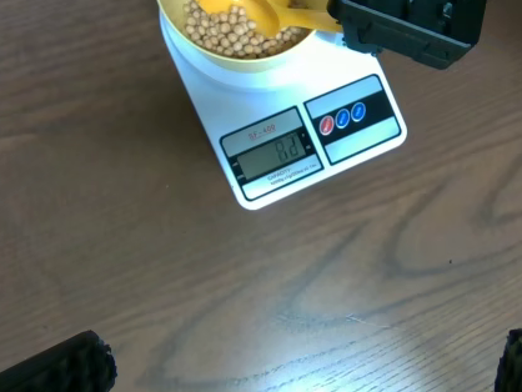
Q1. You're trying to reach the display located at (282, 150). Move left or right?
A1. Left, that's it.

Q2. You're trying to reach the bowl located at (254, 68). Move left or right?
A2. Left, that's it.

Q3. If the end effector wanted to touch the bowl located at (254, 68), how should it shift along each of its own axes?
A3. It's 39 mm to the left, 42 mm up and 237 mm forward in the gripper's frame.

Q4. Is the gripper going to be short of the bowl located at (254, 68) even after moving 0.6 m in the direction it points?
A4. no

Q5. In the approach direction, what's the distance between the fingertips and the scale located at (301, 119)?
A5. It's 256 mm.

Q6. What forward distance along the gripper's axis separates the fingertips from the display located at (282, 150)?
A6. About 243 mm along the axis.

